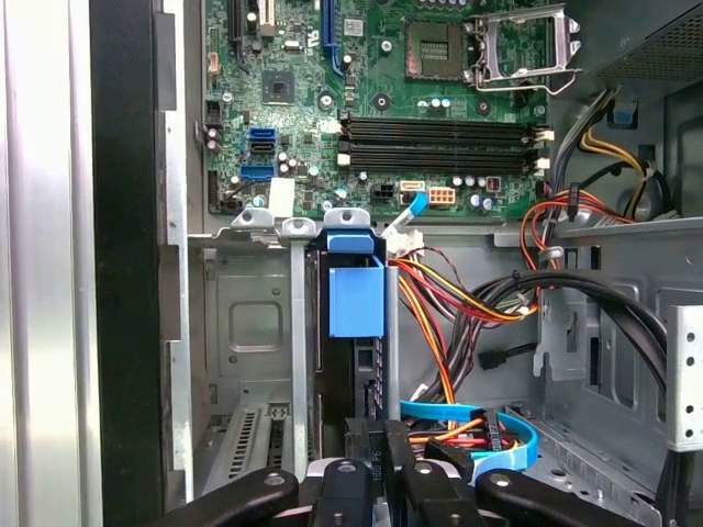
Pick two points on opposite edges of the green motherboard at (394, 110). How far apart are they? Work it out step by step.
Actual size ≈ 24.0 cm
Edge pixels: (205, 110), (546, 110)
Size in the image = 546 - 205 = 341 px
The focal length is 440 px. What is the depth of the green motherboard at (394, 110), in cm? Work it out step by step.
Distance = focal length * actual size / size in the image = 440 * 24.0 / 341 = 31.0 cm
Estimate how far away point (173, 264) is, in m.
0.145
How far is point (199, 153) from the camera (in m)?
0.275
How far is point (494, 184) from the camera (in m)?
0.309
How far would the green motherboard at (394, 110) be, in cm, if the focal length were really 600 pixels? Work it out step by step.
Distance = focal length * actual size / size in the image = 600 * 24.0 / 341 = 42.2 cm
